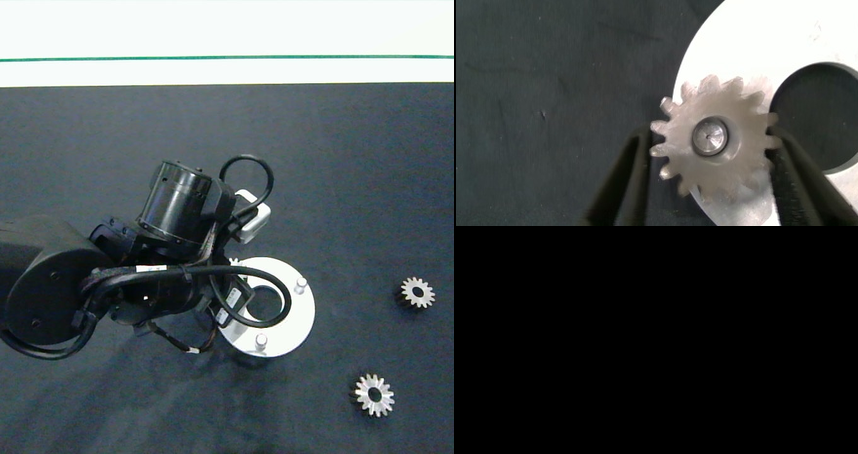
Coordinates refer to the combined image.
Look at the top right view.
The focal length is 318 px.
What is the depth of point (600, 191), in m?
0.087
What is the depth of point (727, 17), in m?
0.137
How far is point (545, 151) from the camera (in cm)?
15.1
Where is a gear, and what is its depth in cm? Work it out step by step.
Location: (713, 144)
Edge pixels: (713, 196), (717, 79)
Apparent size = sqrt((717 - 713)^2 + (196 - 79)^2) = 117 px
Physical size: about 4.1 cm
Distance from the camera = focal length * physical size / apparent size = 318 * 4.1 / 117 = 11.1 cm
